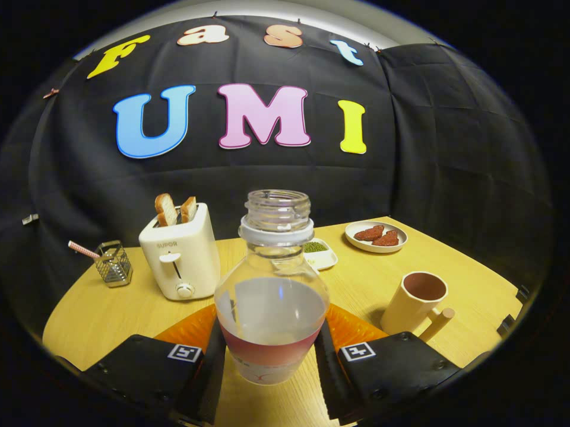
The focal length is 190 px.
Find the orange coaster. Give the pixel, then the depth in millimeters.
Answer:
(349, 326), 93 millimeters

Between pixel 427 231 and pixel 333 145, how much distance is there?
0.814 m

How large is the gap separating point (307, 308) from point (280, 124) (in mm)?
702

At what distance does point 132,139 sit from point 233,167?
38.8cm

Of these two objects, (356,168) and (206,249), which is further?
(356,168)

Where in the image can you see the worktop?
[114,315]

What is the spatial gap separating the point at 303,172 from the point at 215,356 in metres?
0.728

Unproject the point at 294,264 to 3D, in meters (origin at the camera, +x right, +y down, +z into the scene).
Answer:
(0.005, 0.029, 0.094)

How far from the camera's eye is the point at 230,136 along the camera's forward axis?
58.7 cm

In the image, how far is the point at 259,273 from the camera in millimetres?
90

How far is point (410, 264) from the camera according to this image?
1.328 ft

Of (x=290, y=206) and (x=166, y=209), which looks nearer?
(x=290, y=206)

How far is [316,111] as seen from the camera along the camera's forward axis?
26.82 inches

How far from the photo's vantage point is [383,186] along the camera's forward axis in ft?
3.106

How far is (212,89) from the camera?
1.649ft

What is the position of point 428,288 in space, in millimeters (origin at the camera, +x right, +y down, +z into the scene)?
(232, 131, 221)

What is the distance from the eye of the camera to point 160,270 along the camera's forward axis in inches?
10.29

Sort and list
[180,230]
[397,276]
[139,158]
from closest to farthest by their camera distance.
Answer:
1. [180,230]
2. [397,276]
3. [139,158]

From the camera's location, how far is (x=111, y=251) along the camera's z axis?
1.067 ft
